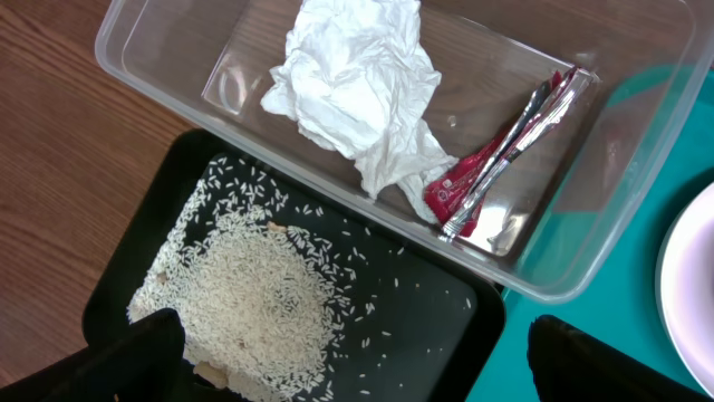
- fingertips to the black tray at (425,314) under 0.4 metres?
A: Yes B: No
- A
- Check: the white bowl at (685,275) lies to the left of the end effector?
A: No B: Yes
- A
- How far is the fingertip position from the tissue at (355,78)?
A: 0.214 metres B: 0.100 metres C: 0.146 metres D: 0.312 metres
- A
- How far from the camera would you say the white bowl at (685,275) is?
A: 0.879 metres B: 0.245 metres C: 0.464 metres D: 0.129 metres
- B
